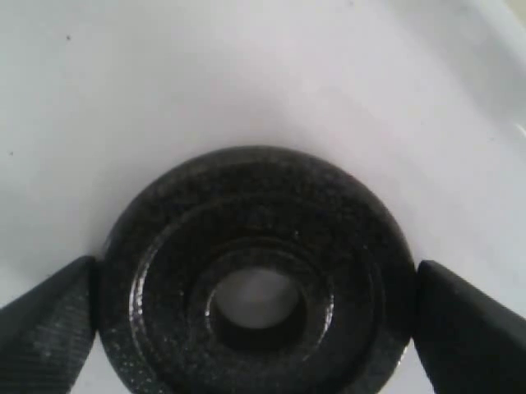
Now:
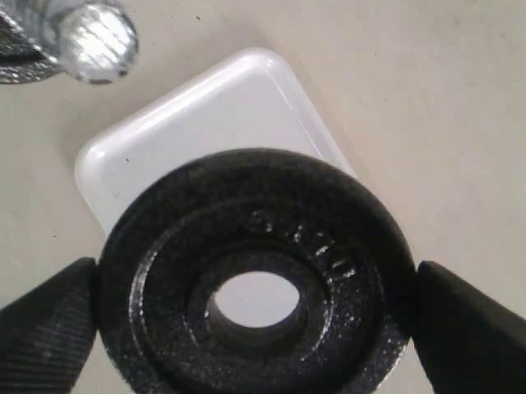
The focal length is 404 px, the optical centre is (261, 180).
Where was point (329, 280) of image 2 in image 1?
moved
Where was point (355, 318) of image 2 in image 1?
moved
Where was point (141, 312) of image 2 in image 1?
moved
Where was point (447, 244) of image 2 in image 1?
out of view
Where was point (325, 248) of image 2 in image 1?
moved
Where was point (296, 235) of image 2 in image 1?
moved
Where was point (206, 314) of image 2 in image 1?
on the gripper
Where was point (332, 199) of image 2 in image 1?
moved
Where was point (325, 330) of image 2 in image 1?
moved
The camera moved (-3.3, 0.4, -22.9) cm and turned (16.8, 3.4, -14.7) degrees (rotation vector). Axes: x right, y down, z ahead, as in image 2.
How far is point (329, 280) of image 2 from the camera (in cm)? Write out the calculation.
In image 1: it moved, so can't triangulate
Depth by eye ≈ 9.3 cm
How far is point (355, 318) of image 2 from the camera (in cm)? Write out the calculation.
In image 1: it moved, so can't triangulate
Depth by eye ≈ 9.5 cm
